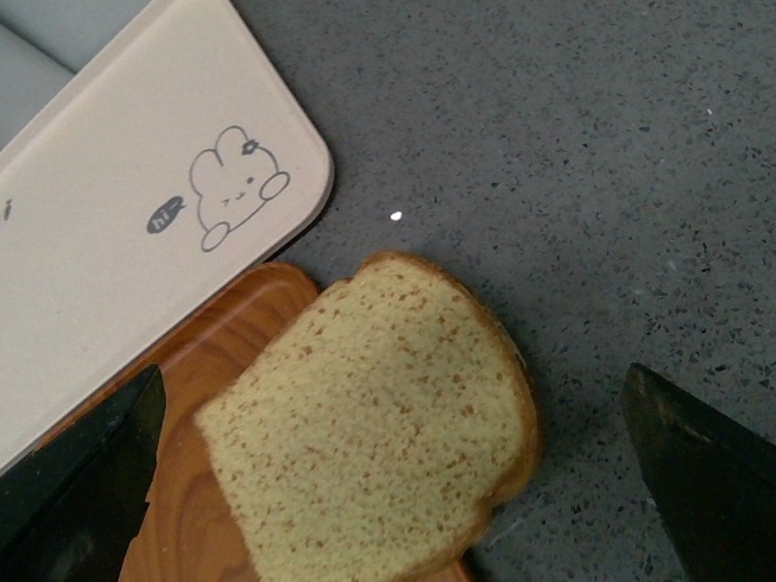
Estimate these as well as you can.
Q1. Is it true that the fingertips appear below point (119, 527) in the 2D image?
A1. No.

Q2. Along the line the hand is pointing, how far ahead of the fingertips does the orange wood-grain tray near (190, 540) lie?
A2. 8.5 centimetres.

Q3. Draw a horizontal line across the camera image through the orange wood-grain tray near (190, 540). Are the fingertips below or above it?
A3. Above.

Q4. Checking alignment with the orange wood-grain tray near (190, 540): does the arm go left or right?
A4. Left.

